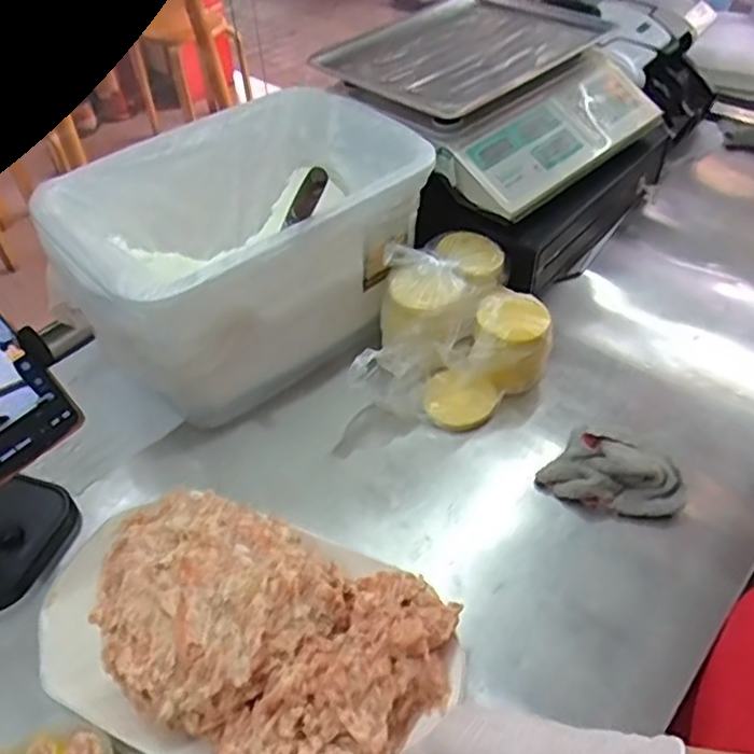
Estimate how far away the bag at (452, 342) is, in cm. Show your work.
Opposite edges: (354, 360), (546, 360)
True size ≈ 20.3 cm
Apparent size = 546 - 354 = 192 px
Focal length ≈ 690 px
Depth = focal length · true size / apparent size = 690 · 20.3 / 192 = 73.0 cm
